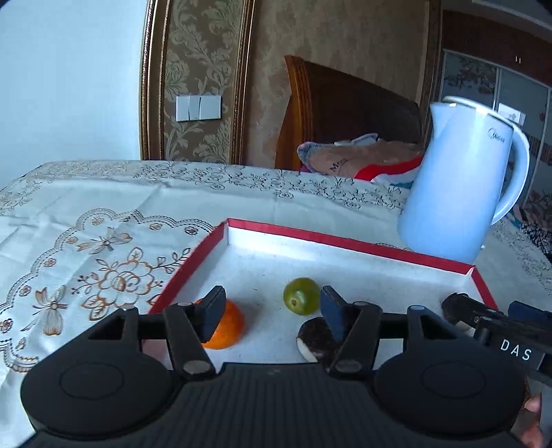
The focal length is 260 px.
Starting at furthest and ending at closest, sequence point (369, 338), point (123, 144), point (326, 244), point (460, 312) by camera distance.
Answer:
point (123, 144) > point (326, 244) > point (460, 312) > point (369, 338)

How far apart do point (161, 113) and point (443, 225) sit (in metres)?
0.825

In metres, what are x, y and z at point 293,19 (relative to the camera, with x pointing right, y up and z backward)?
(0.093, 0.959, -0.887)

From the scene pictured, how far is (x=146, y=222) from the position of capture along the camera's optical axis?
0.324 meters

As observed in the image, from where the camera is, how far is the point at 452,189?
0.906 feet

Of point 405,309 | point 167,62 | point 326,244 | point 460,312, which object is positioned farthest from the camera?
point 167,62

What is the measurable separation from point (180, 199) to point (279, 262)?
21.0cm

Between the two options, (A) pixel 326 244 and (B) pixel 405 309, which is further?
(A) pixel 326 244

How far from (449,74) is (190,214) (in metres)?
3.715

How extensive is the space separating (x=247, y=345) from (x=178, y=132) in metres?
0.807

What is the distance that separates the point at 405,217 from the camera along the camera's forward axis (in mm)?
354

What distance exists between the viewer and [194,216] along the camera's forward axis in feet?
1.145

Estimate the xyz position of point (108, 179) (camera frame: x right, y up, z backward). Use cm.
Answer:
(-32.7, 10.0, -43.4)

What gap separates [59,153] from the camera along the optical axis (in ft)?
2.056

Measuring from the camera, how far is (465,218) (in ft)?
0.908

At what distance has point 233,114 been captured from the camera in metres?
0.910

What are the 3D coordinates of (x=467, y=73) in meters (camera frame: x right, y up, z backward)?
(2.488, 1.989, -2.119)

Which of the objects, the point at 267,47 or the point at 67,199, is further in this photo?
the point at 267,47

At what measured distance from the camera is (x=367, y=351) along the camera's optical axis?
6.6cm

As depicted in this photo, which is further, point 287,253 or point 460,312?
point 287,253

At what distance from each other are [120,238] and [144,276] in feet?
0.273

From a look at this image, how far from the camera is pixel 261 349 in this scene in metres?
0.185

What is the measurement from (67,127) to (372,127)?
1.575 m
